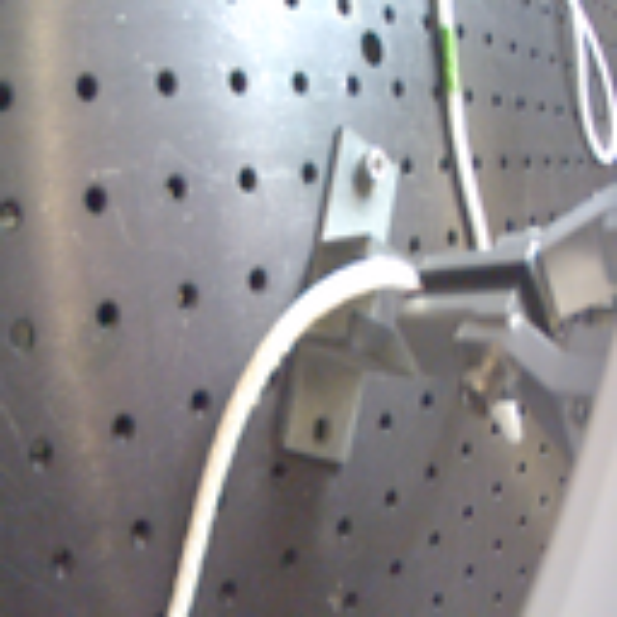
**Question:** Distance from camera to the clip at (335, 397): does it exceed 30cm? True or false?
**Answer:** False

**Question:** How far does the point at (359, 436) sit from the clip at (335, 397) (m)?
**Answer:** 0.019m

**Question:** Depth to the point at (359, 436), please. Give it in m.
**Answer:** 0.182m

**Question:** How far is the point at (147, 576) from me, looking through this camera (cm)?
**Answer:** 13.5cm

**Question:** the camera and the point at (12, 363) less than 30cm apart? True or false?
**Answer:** True

